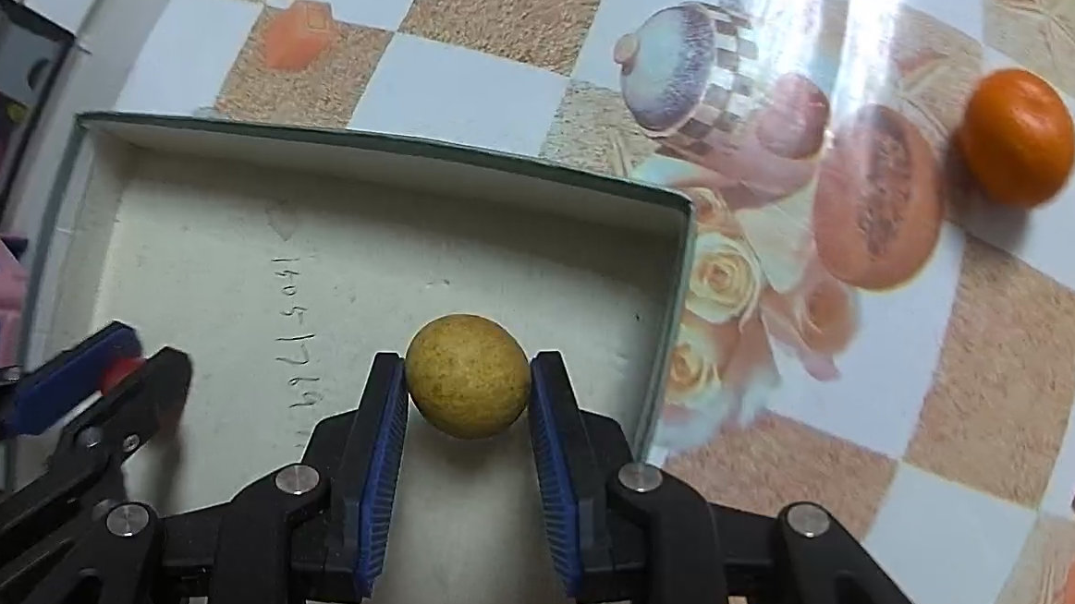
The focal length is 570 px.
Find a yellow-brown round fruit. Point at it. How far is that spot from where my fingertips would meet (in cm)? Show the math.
Where the fingertips would meet: pixel (468, 384), depth ≈ 12.9 cm
Yellow-brown round fruit: pixel (465, 367), depth ≈ 11.2 cm
Ahead = object depth - fingertip depth = 11.2 - 12.9 = -1.7 cm
Right of the fingertips ≈ -0.1 cm
Down from the fingertips ≈ -0.9 cm
Total distance = sqrt(ahead^2 + right^2 + down^2) = sqrt((-1.7)^2 + (-0.1)^2 + (-0.9)^2) = 1.9 cm
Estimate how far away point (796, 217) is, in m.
0.132
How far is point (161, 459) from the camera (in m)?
0.169
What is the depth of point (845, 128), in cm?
13.2
